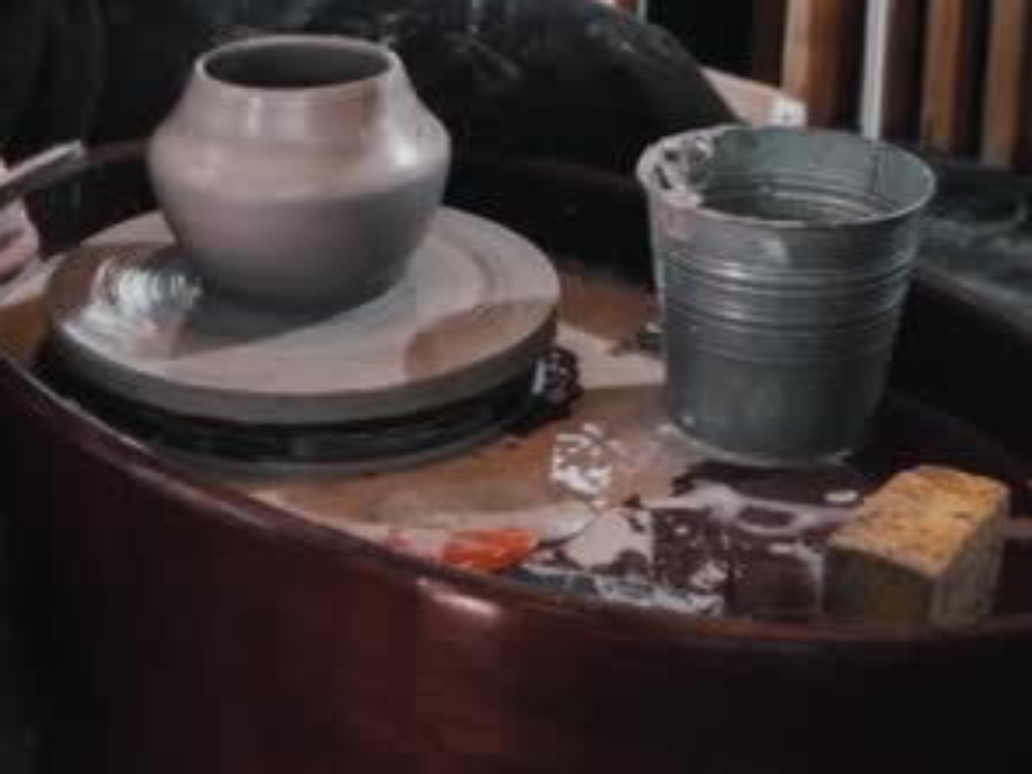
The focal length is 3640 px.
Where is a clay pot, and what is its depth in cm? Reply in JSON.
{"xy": [299, 169], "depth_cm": 173.3}
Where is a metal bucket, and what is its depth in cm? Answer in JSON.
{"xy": [781, 281], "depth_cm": 164.6}
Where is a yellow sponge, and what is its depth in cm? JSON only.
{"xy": [918, 551], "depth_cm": 153.7}
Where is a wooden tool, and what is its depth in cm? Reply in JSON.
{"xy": [19, 183], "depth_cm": 164.9}
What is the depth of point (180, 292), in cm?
181.6
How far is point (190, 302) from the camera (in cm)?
180.7
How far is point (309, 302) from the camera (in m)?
1.774
